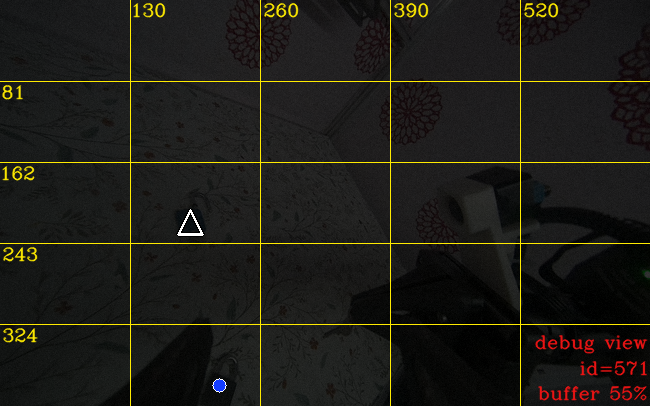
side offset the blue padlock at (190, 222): Left 171 mm.
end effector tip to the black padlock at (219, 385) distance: 245 mm.
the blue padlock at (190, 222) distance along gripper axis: 236 mm.
